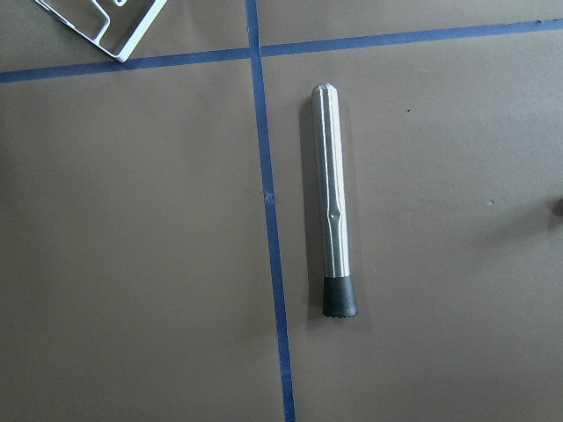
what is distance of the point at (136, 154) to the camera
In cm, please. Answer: 37.8 cm
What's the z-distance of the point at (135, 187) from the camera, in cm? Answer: 37.8 cm
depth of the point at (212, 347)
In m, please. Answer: 0.382 m
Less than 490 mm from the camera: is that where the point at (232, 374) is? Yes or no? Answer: Yes
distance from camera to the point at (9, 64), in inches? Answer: 14.7 in
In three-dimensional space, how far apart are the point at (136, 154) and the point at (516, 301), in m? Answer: 0.380 m
